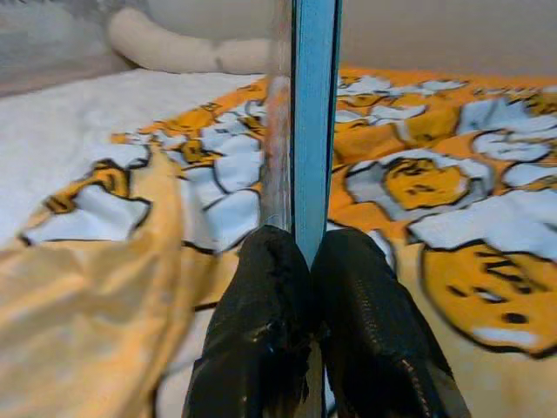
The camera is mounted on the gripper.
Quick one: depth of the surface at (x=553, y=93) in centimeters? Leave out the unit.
76.1
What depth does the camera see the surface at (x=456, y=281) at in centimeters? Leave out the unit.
29.2
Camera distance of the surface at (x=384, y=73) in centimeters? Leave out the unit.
104.0
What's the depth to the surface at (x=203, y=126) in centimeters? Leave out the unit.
74.5
